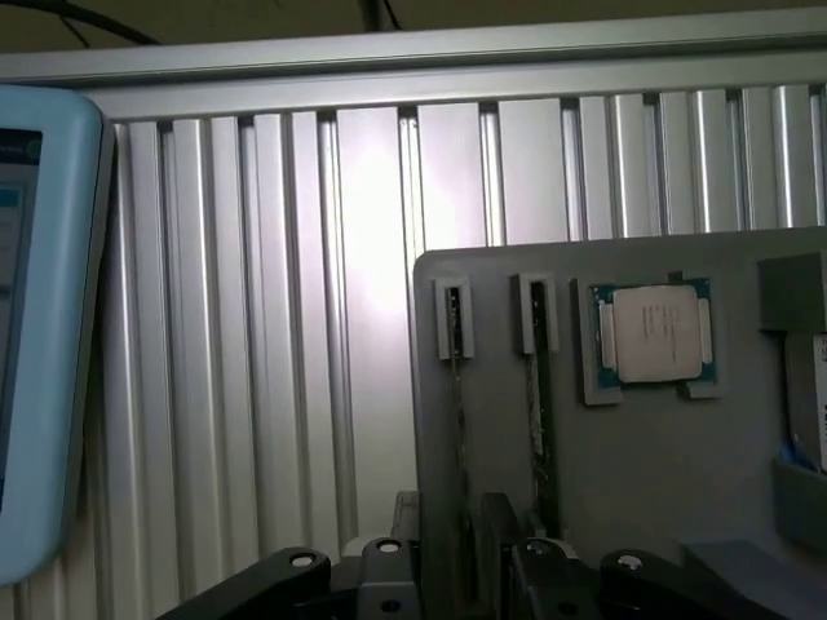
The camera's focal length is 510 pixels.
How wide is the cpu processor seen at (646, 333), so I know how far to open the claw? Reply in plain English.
roughly 5.2 cm
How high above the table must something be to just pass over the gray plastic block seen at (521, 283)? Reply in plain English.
It reaches 3.4 cm.
